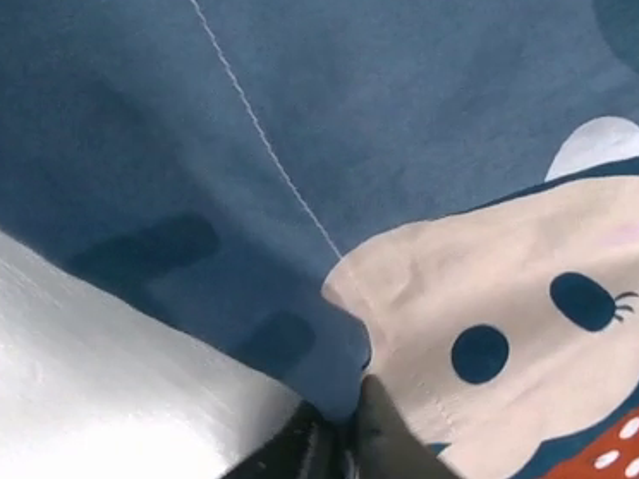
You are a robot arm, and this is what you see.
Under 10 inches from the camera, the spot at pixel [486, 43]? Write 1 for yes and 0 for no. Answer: 1
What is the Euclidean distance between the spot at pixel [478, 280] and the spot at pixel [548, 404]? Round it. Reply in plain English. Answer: distance from the spot at pixel [478, 280] to the spot at pixel [548, 404] is roughly 2 inches
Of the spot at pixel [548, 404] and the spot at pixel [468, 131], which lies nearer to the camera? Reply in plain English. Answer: Between the spot at pixel [548, 404] and the spot at pixel [468, 131], the one closer to the camera is the spot at pixel [468, 131].
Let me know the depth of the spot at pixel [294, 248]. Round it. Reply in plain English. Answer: The spot at pixel [294, 248] appears at a camera distance of 5 inches.
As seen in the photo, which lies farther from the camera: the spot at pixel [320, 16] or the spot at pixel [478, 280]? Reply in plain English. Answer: Checking the spot at pixel [320, 16] against the spot at pixel [478, 280], the farther from the camera turns out to be the spot at pixel [478, 280].
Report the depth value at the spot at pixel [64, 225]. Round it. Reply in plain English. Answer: The scene depth at the spot at pixel [64, 225] is 4 inches.
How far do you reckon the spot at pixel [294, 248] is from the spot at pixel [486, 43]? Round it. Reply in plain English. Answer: The actual distance between the spot at pixel [294, 248] and the spot at pixel [486, 43] is close to 2 inches.
